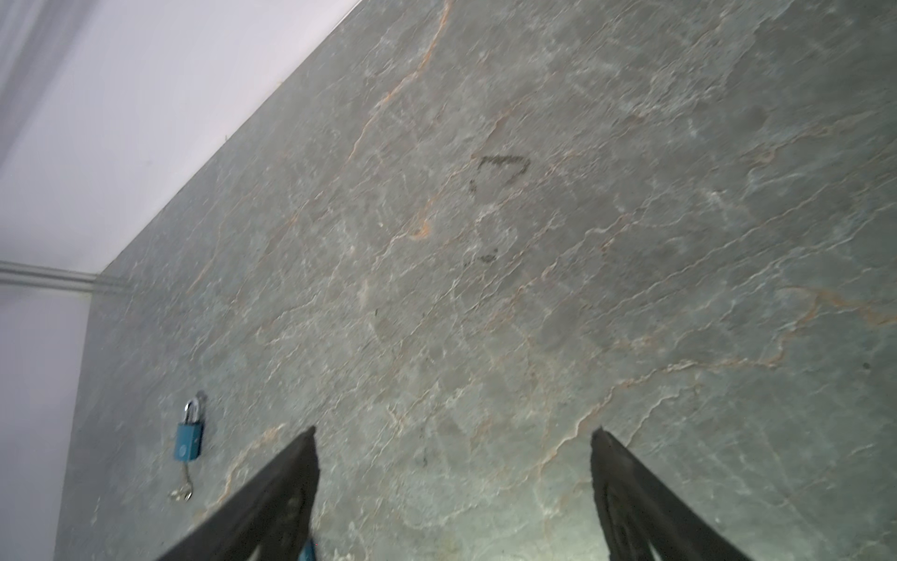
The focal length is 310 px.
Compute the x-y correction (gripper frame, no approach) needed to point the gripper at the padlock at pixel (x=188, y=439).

It's 29.4 centimetres left and 22.9 centimetres down in the gripper's frame.

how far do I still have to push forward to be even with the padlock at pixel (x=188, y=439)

I'd say 17.6 centimetres.

